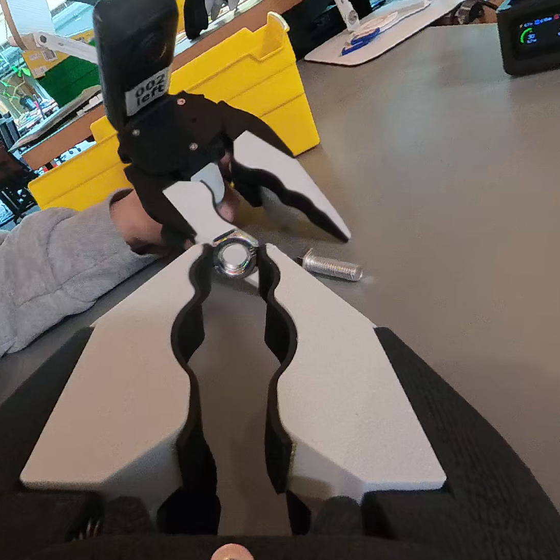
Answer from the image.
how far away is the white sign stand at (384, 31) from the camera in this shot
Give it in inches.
23 in.
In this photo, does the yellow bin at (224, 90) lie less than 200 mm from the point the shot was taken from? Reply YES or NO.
NO.
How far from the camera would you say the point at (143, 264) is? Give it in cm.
37 cm.
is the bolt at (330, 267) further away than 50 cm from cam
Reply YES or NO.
NO.
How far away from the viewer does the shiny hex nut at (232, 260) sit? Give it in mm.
145 mm.
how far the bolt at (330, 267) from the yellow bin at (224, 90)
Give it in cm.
20 cm.
